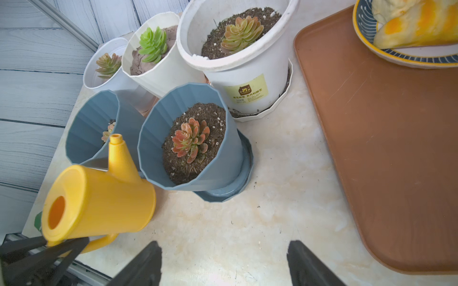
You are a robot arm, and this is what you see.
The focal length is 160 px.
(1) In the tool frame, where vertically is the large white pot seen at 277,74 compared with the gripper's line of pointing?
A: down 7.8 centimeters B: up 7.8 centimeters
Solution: B
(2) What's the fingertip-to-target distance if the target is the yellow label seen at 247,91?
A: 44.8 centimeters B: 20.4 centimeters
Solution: B
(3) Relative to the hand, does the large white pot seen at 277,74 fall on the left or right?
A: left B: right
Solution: B
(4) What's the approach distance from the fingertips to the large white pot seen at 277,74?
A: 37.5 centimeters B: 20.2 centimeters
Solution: B
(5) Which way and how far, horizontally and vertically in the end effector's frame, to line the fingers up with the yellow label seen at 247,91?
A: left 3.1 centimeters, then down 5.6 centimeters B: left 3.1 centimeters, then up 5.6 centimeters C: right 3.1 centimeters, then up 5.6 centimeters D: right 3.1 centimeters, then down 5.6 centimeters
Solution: C
